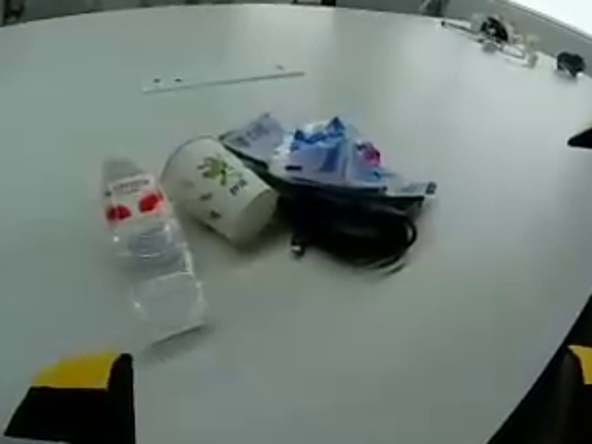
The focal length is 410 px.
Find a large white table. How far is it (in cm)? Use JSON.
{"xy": [68, 87], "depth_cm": 49.5}
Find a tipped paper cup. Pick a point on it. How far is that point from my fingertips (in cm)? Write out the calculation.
Where the fingertips would meet: at (339, 336), depth ≈ 12.4 cm
Tipped paper cup: at (218, 190), depth ≈ 30.3 cm
Forward = object depth − fingertip depth = 30.3 − 12.4 = 17.9 cm
Right of the fingertips ≈ -9.6 cm
Down from the fingertips ≈ -4.2 cm
Straight-line distance = √(forward² + right² + down²) = √(17.9² + (-9.6)² + (-4.2)²) = 20.7 cm
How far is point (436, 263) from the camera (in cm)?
36.0
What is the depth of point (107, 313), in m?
0.24
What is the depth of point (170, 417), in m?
0.19
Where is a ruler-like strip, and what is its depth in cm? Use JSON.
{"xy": [222, 78], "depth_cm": 62.3}
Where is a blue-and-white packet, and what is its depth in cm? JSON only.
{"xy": [332, 159], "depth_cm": 34.4}
